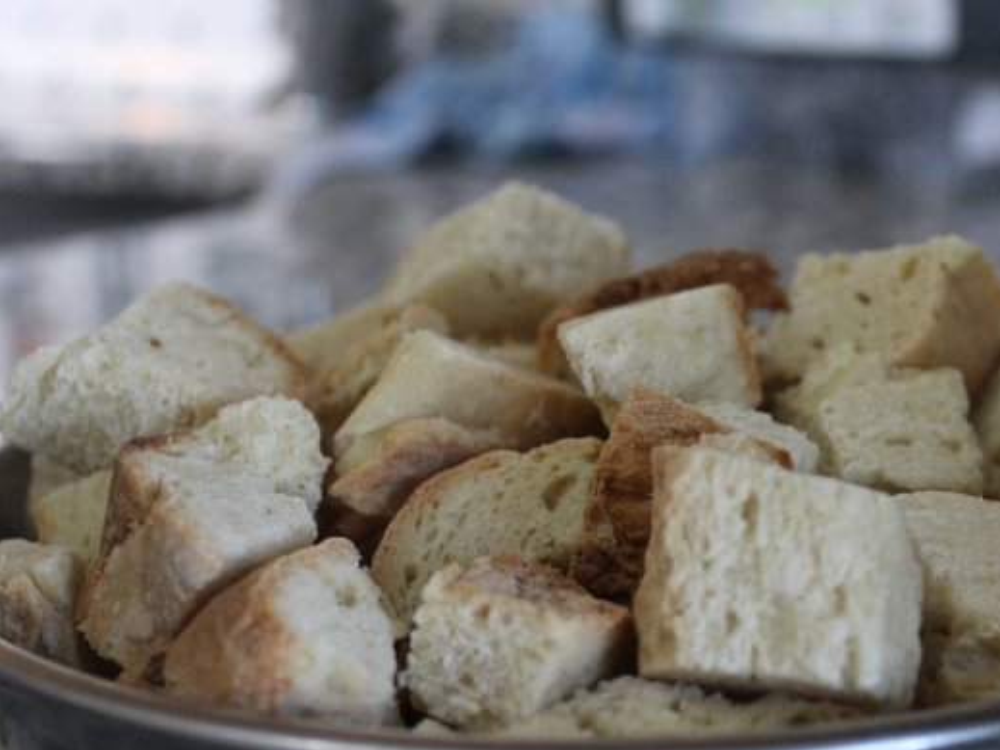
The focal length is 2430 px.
What distance is the bread cube located at (141, 376) from the camera at? No need to be exact. Don't use digits.
Answer: thirty-eight centimetres
Depth to the bread crust located at (665, 284), please. No need to be exact. Don't use digits.
Answer: forty centimetres
